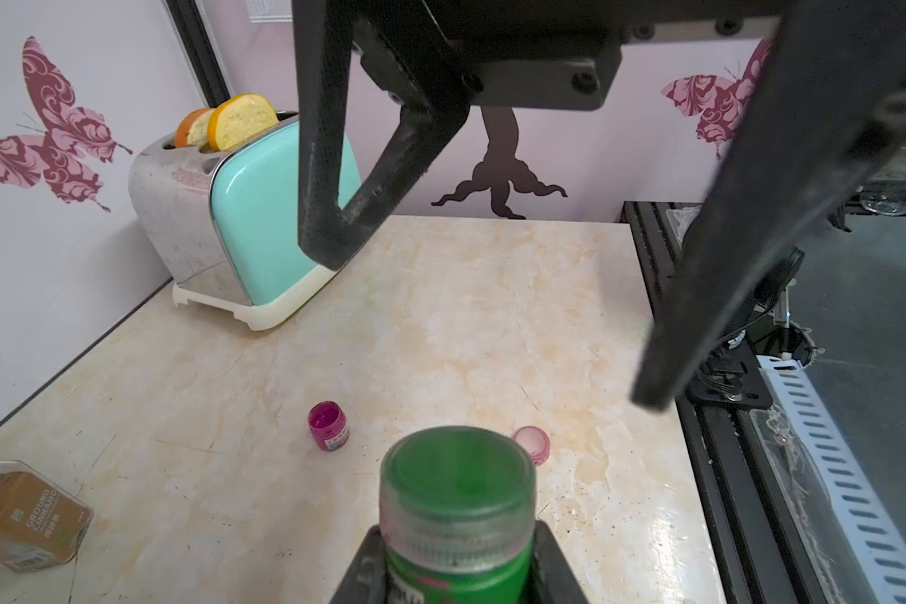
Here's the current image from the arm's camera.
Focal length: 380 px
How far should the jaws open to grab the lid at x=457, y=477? 0.031 m
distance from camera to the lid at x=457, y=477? 0.078 m
